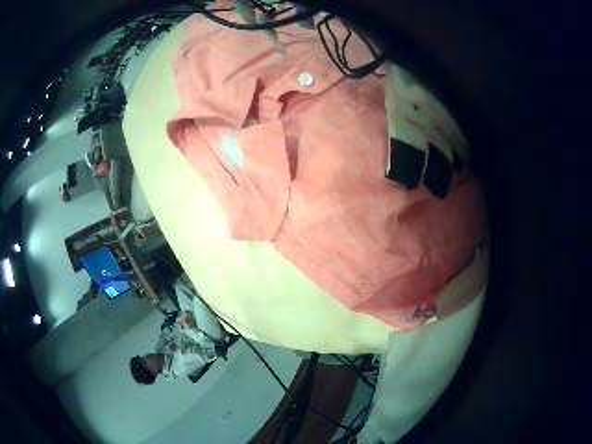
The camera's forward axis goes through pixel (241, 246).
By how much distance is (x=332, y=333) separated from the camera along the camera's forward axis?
15.3cm

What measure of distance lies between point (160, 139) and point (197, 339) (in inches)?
47.25

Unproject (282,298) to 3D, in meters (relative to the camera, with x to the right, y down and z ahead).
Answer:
(0.055, 0.072, 0.179)

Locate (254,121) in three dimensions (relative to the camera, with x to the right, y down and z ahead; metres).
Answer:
(0.010, -0.099, 0.085)

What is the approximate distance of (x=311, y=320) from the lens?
16.5cm

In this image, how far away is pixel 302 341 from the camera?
19.7cm

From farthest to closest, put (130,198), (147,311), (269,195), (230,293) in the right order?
1. (130,198)
2. (147,311)
3. (230,293)
4. (269,195)

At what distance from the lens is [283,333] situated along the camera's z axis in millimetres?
217

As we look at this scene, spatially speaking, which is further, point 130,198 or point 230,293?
point 130,198

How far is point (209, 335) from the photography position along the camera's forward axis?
0.960 metres

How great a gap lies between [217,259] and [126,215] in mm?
4709

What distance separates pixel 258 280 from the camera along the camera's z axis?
0.191 m

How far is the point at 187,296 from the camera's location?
112.2cm

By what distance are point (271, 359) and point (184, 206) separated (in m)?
1.838

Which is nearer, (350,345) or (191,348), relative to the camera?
(350,345)

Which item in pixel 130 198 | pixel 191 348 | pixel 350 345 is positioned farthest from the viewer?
pixel 130 198

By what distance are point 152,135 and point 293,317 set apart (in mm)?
405

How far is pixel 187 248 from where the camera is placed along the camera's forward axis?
27.6 cm

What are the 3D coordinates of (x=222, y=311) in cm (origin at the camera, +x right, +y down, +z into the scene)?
(-4.7, 16.1, 31.9)

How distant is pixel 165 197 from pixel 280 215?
23.7cm

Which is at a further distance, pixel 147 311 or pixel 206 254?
pixel 147 311

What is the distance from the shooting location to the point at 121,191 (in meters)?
2.485

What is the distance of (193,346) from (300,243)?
1190mm
